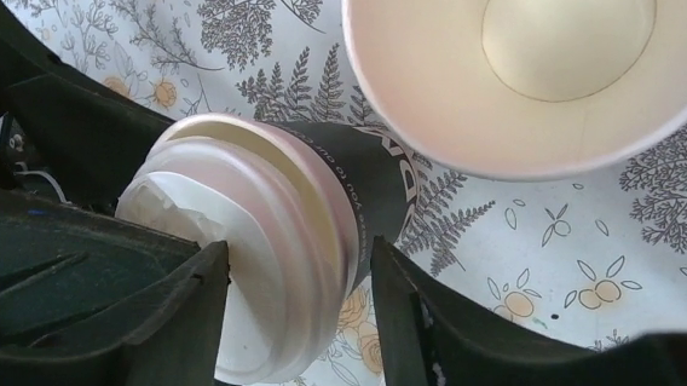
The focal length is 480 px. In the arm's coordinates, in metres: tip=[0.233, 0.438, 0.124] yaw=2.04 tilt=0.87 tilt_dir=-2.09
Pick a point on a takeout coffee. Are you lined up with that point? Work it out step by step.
Takeout coffee: pixel (280, 245)
Where the gripper would land if it went straight down: (299, 250)
Gap right in the image ~ 0.003 m
Gap up in the image ~ 0.006 m
Image right, in the arm's axes = (cos(yaw), sin(yaw)) = (cos(2.04), sin(2.04)) = (-0.452, 0.892)
Image up, in the arm's axes = (-sin(yaw), cos(yaw)) = (-0.892, -0.452)
Move = gap right * image right + gap up * image up = 0.003 * (-0.452, 0.892) + 0.006 * (-0.892, -0.452) = (-0.007, 0.000) m
Target = tip + move = (0.233, 0.438) + (-0.007, 0.000) = (0.226, 0.438) m
Distance to move = sqrt((-0.007)**2 + 0.000**2) = 0.007 m
Lined up (within 0.02 m)? 0.007 < 0.02, so yes
